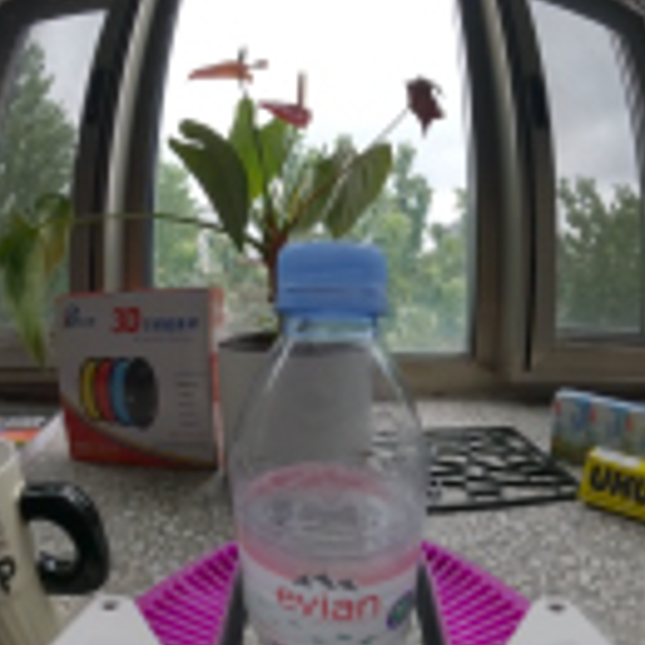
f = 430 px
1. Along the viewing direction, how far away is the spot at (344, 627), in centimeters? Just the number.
10.1
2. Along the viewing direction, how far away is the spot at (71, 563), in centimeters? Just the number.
17.4
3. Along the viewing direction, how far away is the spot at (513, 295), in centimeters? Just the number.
75.3
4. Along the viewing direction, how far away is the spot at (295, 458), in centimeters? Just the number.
10.7
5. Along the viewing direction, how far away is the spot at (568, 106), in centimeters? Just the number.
74.6
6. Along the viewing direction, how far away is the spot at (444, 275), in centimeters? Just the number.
81.9
